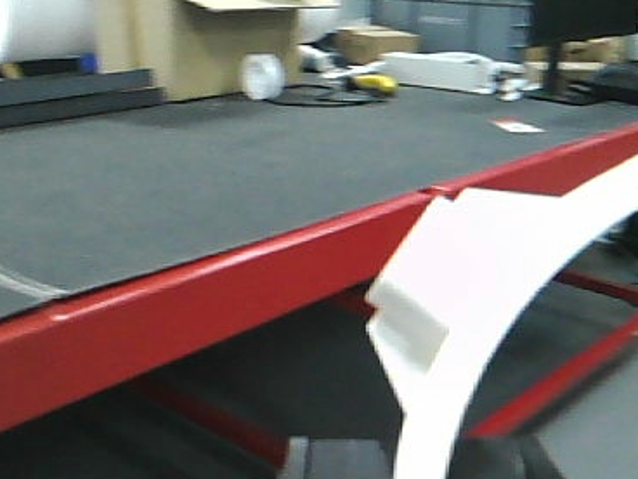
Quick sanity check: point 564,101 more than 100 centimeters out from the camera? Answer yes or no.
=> Yes
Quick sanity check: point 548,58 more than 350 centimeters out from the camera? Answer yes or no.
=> No
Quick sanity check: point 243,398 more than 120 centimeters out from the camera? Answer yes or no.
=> Yes
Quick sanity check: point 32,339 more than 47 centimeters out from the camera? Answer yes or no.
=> Yes
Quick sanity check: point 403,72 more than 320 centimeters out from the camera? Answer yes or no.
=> No
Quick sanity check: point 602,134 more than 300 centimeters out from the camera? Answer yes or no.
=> No
